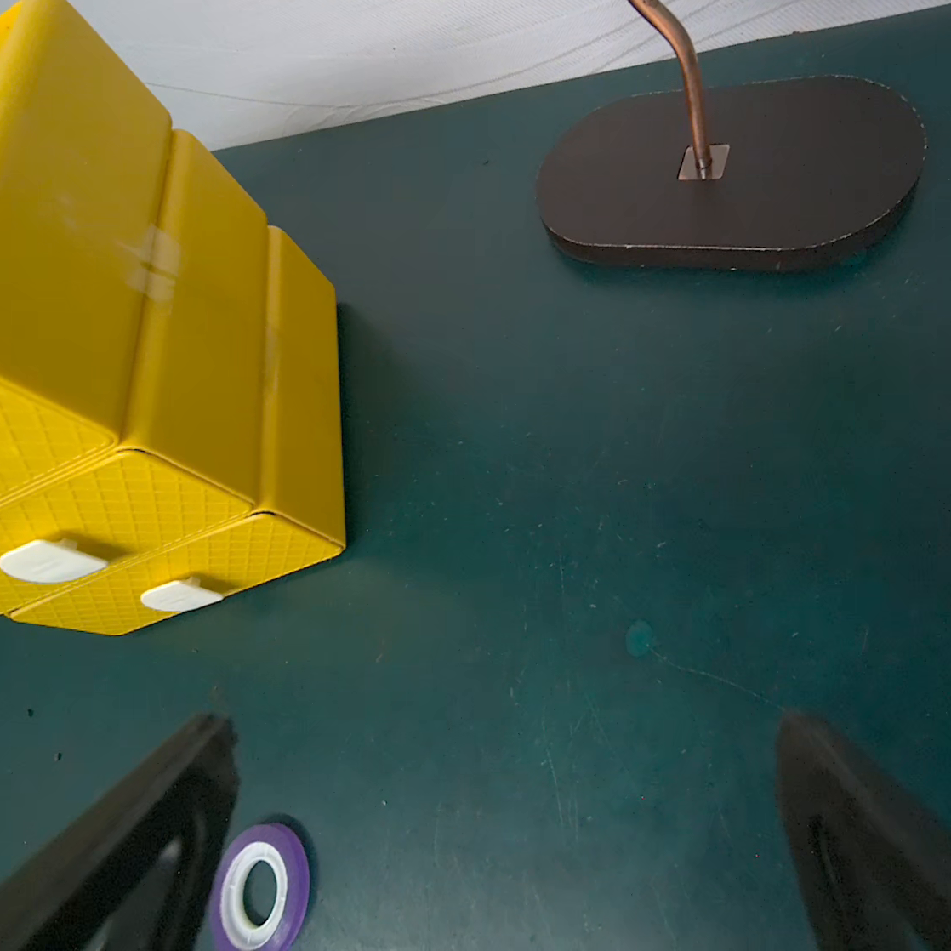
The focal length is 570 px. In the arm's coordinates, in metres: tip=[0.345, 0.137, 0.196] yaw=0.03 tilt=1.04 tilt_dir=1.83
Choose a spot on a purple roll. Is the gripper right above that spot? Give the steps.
Purple roll: at (263, 886)
Where the gripper would land: (653, 787)
Error right in the image ≈ -0.195 m
Error up in the image ≈ -0.040 m
Image right, in the arm's axes = (cos(yaw), sin(yaw)) = (cos(0.03), sin(0.03)) = (1.000, 0.030)
Image up, in the arm's axes = (-sin(yaw), cos(yaw)) = (-0.030, 1.000)
Move = error right × image right + error up × image up = -0.195 × (1.000, 0.030) + (-0.040) × (-0.030, 1.000) = (-0.194, -0.046) m
Target = tip + move = (0.345, 0.137) + (-0.194, -0.046) = (0.151, 0.091) m
Distance to move = √((-0.194)² + (-0.046)²) = 0.199 m
Lined up (within 0.02 m)? 0.199 ≥ 0.02, so no
